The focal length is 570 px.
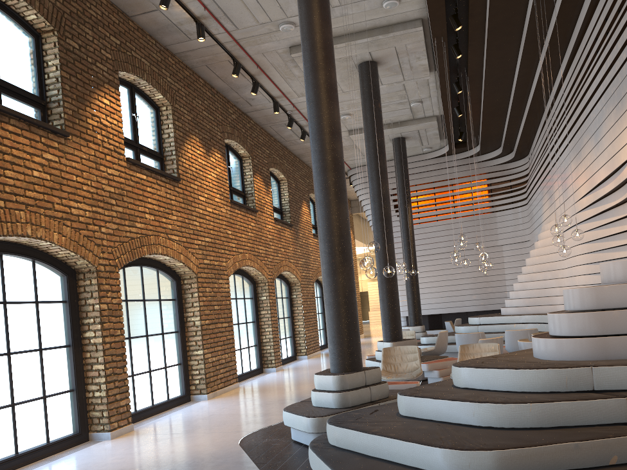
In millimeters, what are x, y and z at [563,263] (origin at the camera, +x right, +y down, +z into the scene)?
(5054, 593, 11520)

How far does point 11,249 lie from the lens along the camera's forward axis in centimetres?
639

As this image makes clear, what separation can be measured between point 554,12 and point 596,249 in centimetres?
371

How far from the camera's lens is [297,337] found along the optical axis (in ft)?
53.5

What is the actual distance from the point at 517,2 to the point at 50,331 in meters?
8.12

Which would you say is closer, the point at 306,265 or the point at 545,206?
the point at 545,206

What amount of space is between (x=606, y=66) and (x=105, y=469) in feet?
25.1

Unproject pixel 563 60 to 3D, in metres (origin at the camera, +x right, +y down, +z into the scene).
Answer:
(4.36, -3.02, 10.30)

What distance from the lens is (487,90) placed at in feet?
41.2

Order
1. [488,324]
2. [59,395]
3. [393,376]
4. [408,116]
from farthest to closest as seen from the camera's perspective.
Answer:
[408,116]
[488,324]
[393,376]
[59,395]

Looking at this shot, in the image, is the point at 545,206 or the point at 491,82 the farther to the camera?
the point at 545,206

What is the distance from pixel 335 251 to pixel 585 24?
543 centimetres

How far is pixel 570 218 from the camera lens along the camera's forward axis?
7968 mm

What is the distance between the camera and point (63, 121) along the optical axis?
7.18 m

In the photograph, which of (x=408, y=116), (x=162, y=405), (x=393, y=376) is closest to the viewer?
(x=393, y=376)

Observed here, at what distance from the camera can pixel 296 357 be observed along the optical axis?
16230 mm

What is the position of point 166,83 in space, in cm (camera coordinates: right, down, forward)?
(-250, -256, 997)

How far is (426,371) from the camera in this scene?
370 inches

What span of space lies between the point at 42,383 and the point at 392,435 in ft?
15.5

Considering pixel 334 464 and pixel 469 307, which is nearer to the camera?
pixel 334 464

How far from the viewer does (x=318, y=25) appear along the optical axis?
6700 mm

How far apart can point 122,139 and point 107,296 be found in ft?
7.86

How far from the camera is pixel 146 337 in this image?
889 centimetres
